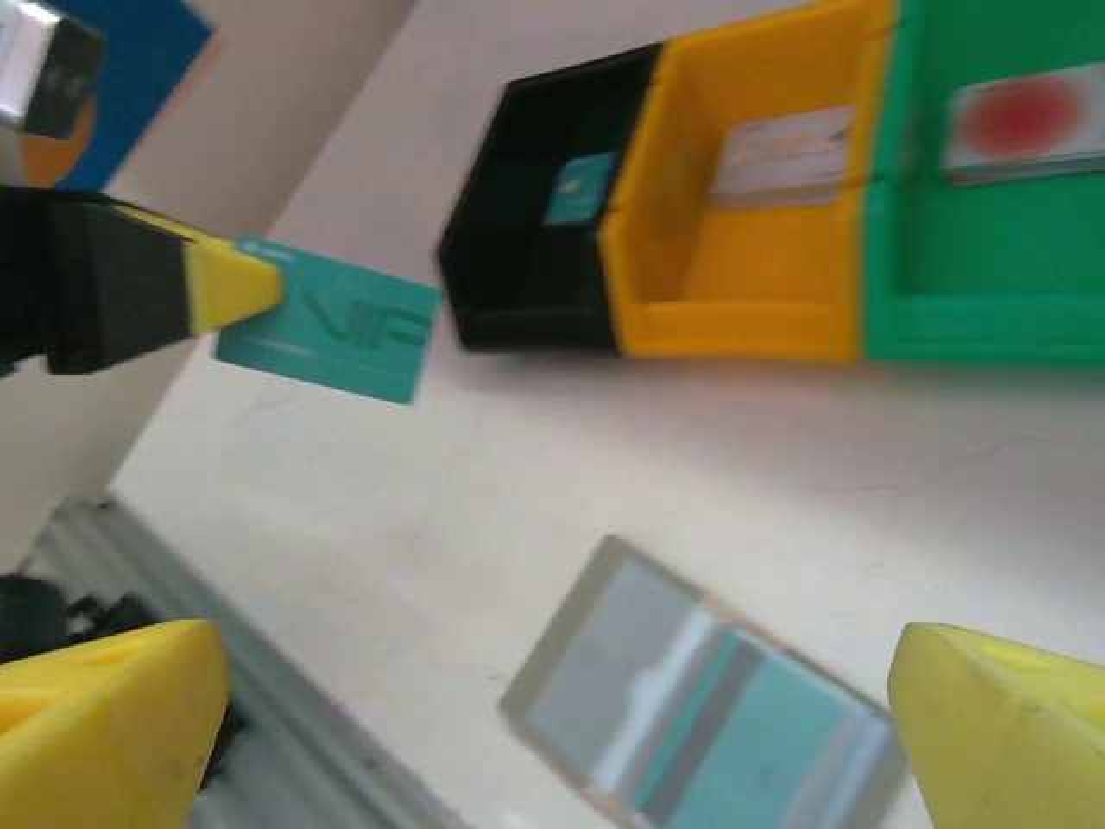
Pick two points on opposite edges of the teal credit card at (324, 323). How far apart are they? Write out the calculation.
True size: about 5.2 cm
Edge pixels: (310, 383), (340, 262)
Size in the image = sqrt((340 - 310)^2 + (383 - 262)^2) = 125 px
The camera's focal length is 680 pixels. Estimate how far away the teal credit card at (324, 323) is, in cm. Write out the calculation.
Distance from the camera = focal length * true size / size in the image = 680 * 5.2 / 125 = 28.3 cm
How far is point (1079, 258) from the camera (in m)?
0.295
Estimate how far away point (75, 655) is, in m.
0.080
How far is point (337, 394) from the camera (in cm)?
53.5
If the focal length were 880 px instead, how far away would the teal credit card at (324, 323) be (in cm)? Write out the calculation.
Distance from the camera = focal length * true size / size in the image = 880 * 5.2 / 125 = 36.6 cm
